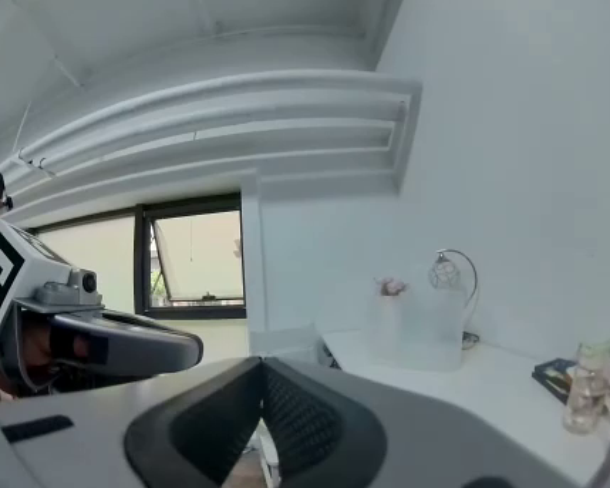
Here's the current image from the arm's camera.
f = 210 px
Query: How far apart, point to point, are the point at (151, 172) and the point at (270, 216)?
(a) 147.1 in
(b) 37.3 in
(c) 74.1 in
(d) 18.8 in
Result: (b) 37.3 in
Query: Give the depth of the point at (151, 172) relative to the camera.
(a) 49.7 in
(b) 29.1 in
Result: (a) 49.7 in
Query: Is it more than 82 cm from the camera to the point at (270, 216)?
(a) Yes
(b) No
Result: (a) Yes
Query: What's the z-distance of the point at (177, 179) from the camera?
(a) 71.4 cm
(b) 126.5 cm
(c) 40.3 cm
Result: (b) 126.5 cm
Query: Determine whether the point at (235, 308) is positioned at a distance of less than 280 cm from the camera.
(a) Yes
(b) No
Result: (a) Yes
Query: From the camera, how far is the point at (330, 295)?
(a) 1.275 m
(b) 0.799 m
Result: (a) 1.275 m
